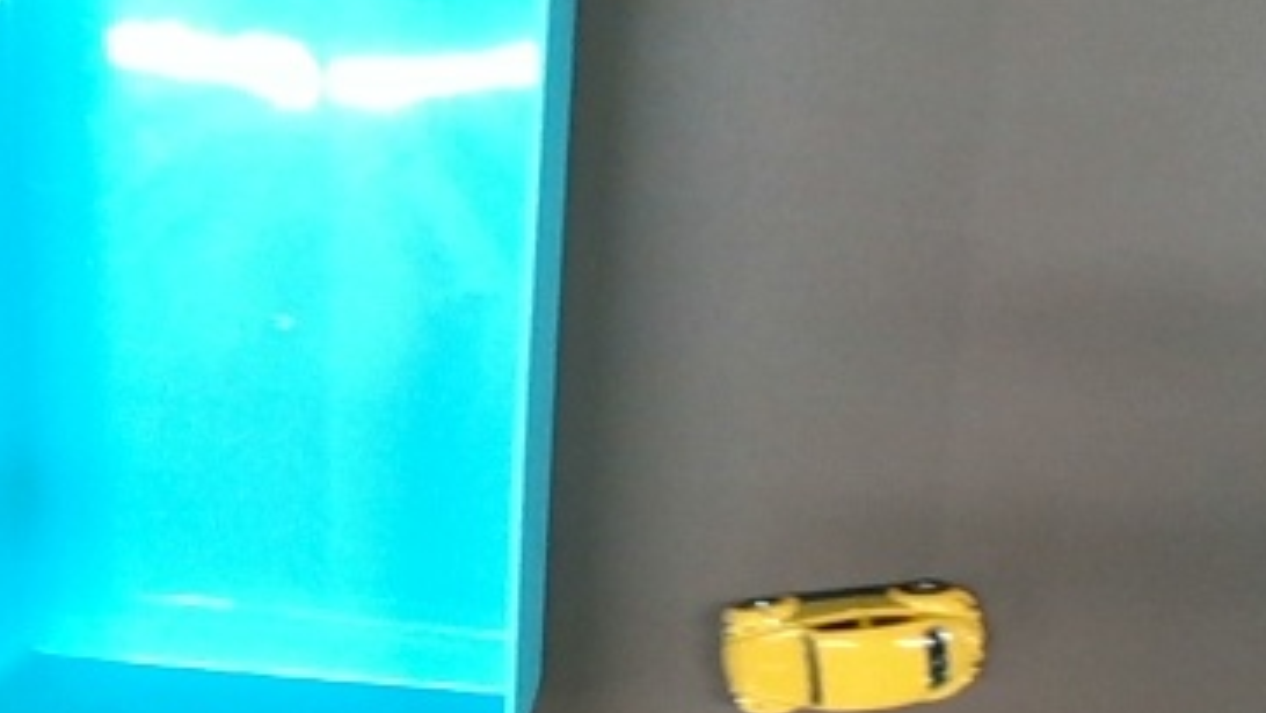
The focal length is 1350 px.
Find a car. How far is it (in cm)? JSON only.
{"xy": [857, 652], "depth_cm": 53.7}
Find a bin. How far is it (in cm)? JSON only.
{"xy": [203, 366], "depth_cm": 55.0}
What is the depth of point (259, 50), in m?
0.524
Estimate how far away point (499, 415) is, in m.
0.555
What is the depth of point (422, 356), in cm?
54.9
